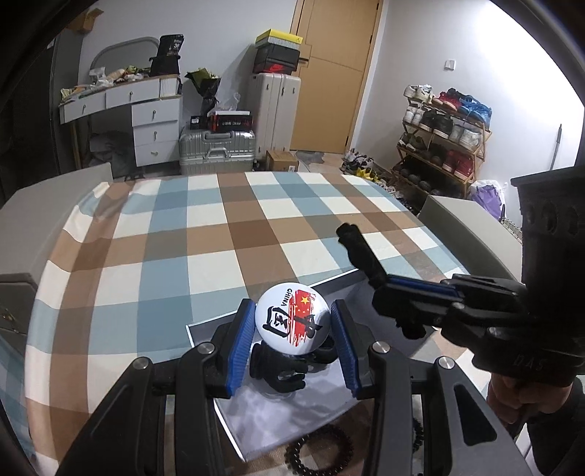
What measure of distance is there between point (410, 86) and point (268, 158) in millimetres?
1237

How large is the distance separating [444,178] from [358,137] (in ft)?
4.26

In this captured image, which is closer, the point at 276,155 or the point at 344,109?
the point at 276,155

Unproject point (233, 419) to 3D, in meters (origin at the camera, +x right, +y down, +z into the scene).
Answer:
(-0.048, 0.136, 0.138)

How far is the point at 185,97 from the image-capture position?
1350mm

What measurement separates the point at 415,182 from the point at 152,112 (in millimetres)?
1890

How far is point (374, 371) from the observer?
69mm

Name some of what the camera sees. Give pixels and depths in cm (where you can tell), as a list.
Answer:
- checked tablecloth (204, 234): 30.7 cm
- hair clip (360, 252): 13.3 cm
- dark bead bracelet (317, 450)
- pale floor (256, 413): 14.7 cm
- round white badge (290, 322): 11.4 cm

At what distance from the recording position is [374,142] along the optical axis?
2053mm

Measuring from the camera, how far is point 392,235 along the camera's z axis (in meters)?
0.39

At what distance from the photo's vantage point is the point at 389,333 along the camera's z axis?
0.660 ft

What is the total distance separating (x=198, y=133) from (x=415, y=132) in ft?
5.16

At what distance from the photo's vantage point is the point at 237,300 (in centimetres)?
23.4

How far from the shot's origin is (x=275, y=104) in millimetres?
1315

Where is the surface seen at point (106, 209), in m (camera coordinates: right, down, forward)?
(-0.340, -0.075, 0.300)

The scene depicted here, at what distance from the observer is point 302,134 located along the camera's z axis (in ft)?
6.79

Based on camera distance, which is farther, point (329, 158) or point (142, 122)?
point (329, 158)

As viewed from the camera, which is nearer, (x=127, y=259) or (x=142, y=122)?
(x=127, y=259)
